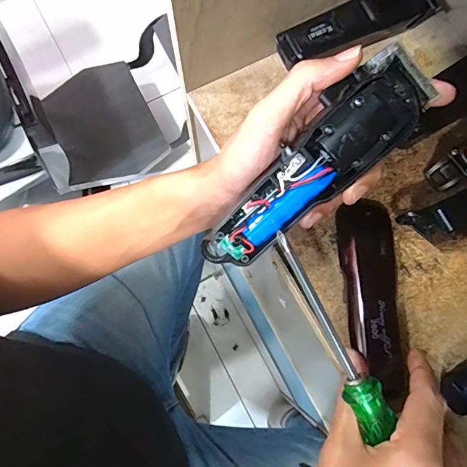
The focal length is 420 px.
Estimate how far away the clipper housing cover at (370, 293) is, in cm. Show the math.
Endpoints: (374, 200), (395, 412)
Physical size ≈ 15.9 cm
Size in pixels = sqrt((395 - 374)^2 + (412 - 200)^2) = 213 px
Depth = focal length * physical size / size in pixels = 420 * 15.9 / 213 = 31.4 cm
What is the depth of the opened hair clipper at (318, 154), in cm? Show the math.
Endpoints: (203, 254), (418, 69)
Physical size ≈ 18.5 cm
Size in pixels = sqrt((418 - 203)^2 + (254 - 69)^2) = 284 px
Depth = focal length * physical size / size in pixels = 420 * 18.5 / 284 = 27.4 cm
